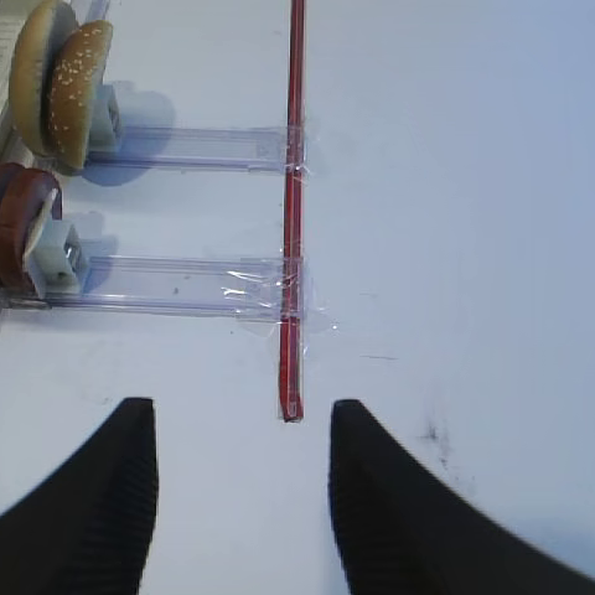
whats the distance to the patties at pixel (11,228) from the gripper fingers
21.6 centimeters

